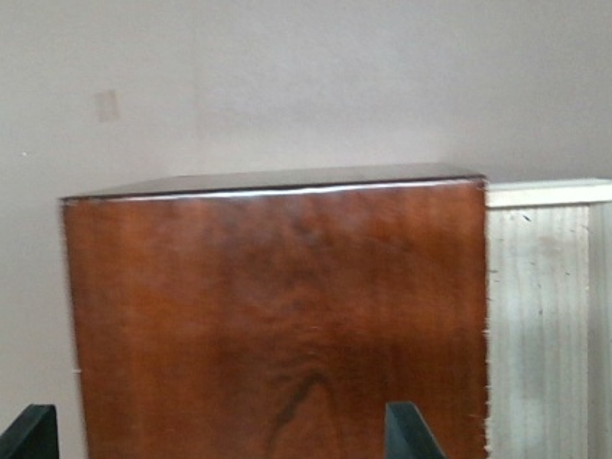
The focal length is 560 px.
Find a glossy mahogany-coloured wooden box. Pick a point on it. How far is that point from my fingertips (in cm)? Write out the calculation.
Where the fingertips would meet: pixel (222, 424), depth ~ 16.4 cm
Glossy mahogany-coloured wooden box: pixel (255, 308), depth ~ 33.7 cm
Ahead = object depth - fingertip depth = 33.7 - 16.4 = 17.3 cm
Right of the fingertips ~ 0.9 cm
Down from the fingertips ~ -0.5 cm
Total distance = sqrt(ahead**2 + right**2 + down**2) = sqrt(17.3**2 + 0.9**2 + (-0.5)**2) = 17.3 cm
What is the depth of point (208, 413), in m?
0.351
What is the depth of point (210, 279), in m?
0.340
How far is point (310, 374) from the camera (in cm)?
33.6
